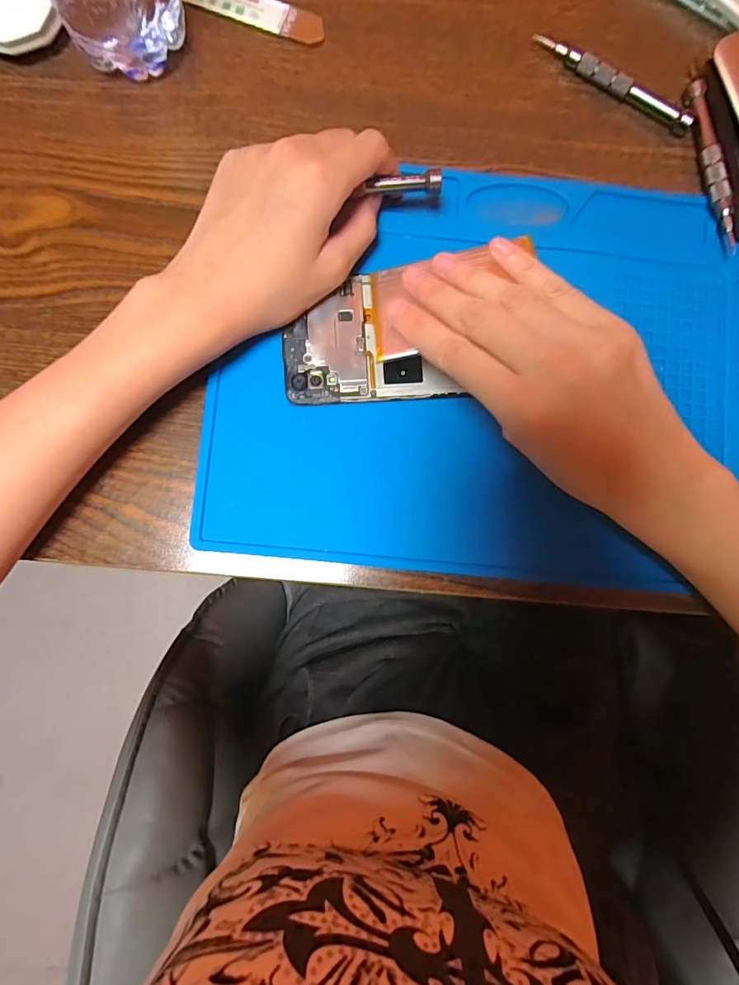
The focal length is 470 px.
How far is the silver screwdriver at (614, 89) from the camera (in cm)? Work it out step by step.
Opposite edges: (533, 35), (691, 128)
Real size across the view ≈ 10.8 cm
Apparent size = sqrt((691 - 533)^2 + (128 - 35)^2) = 183 px
Depth = focal length * real size / apparent size = 470 * 10.8 / 183 = 27.7 cm
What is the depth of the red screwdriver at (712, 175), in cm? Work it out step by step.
Opposite edges: (691, 78), (738, 247)
Real size across the view ≈ 10.1 cm
Apparent size = sqrt((738 - 691)^2 + (247 - 78)^2) = 175 px
Depth = focal length * real size / apparent size = 470 * 10.1 / 175 = 27.1 cm
